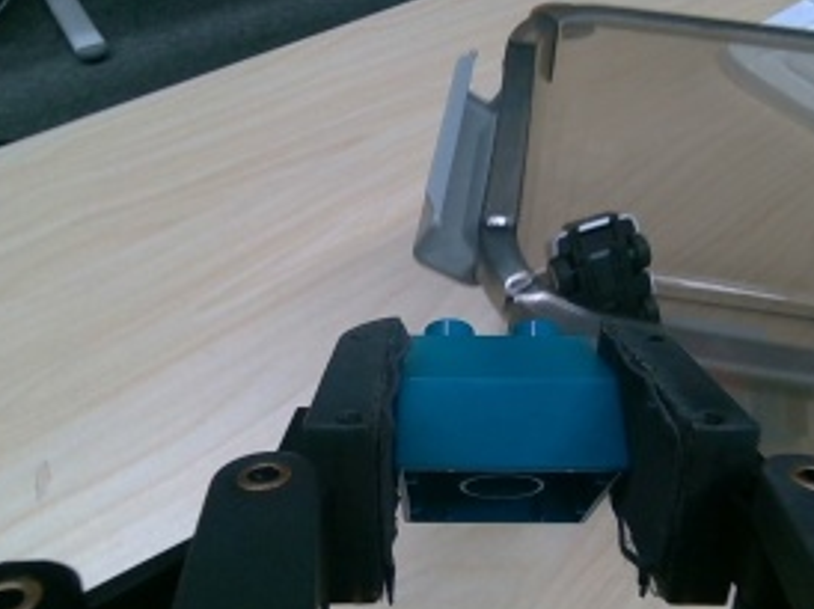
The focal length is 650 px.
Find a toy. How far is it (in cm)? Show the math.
Location: (601, 259)
Edges: (550, 253), (649, 270)
Apparent size = sqrt((649 - 550)^2 + (270 - 253)^2) = 100 px
Physical size ≈ 4.6 cm
Distance from the camera = focal length * physical size / apparent size = 650 * 4.6 / 100 = 29.9 cm
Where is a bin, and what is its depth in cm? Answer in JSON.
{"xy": [767, 239], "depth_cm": 34.0}
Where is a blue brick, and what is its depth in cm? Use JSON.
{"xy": [506, 420], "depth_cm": 9.3}
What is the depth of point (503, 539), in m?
0.255
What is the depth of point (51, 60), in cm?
146.4
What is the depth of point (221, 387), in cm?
28.7
